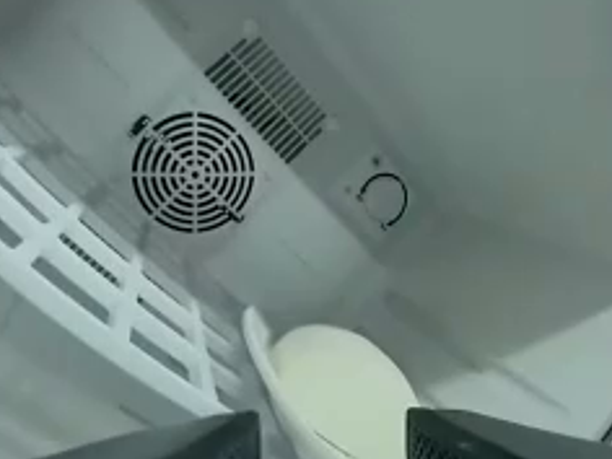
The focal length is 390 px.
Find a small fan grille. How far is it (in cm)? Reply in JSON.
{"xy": [190, 169], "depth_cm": 24.1}
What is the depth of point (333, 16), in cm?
23.9
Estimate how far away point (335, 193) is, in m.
0.30
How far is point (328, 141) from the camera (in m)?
0.29
